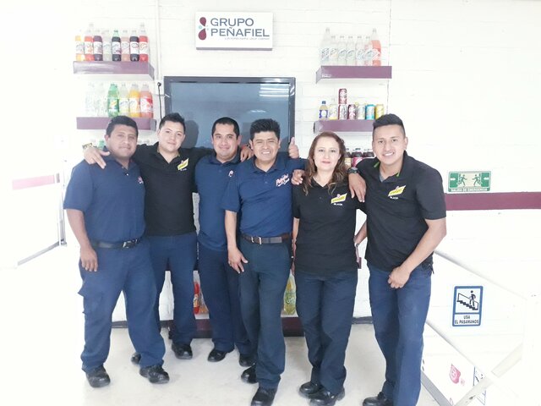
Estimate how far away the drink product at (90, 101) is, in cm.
320.7
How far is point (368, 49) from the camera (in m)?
3.266
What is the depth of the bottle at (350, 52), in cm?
329.6
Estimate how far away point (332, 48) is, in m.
3.252
